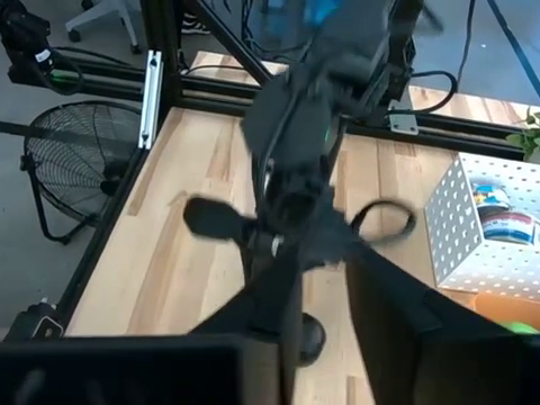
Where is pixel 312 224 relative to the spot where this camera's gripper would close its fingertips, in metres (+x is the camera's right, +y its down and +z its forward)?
(0.016, -0.001, 0.187)

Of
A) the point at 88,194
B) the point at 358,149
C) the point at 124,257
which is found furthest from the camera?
the point at 88,194

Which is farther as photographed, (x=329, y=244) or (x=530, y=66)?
(x=530, y=66)

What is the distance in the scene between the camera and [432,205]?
1.750 ft

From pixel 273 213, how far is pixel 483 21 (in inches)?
140.44

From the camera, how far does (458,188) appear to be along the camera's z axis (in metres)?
0.46

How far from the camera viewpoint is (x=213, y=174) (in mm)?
579

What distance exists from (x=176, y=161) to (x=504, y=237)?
0.48 meters

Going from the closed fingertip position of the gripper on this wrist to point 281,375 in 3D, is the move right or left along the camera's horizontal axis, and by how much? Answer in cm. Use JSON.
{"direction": "left", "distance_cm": 1.6}

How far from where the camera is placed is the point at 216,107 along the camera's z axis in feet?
2.17

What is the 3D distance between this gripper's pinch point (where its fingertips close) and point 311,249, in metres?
0.18

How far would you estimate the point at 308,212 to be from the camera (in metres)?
0.30

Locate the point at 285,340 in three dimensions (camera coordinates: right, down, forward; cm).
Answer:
(0.3, 2.3, 6.1)

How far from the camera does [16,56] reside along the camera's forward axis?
63.4cm

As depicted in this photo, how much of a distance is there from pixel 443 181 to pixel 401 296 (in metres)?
0.49

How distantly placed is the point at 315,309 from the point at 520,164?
1.103 feet

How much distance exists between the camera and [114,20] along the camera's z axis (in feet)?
7.91

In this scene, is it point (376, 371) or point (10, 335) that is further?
point (10, 335)

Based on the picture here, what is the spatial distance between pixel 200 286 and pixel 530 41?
3.52 m

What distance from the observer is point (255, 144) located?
0.847 feet

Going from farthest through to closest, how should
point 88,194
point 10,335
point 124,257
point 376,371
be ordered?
point 88,194
point 124,257
point 10,335
point 376,371

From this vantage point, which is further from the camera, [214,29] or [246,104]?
[246,104]

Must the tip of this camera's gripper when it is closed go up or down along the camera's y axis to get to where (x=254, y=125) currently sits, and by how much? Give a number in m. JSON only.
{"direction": "up", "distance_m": 0.073}

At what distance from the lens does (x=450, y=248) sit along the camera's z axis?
458 millimetres

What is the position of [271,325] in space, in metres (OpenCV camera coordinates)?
(0.000, 0.020, 0.061)

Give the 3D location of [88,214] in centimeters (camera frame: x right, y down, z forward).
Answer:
(-65.0, 4.2, 136.4)

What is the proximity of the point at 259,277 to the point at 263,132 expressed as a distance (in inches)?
7.39
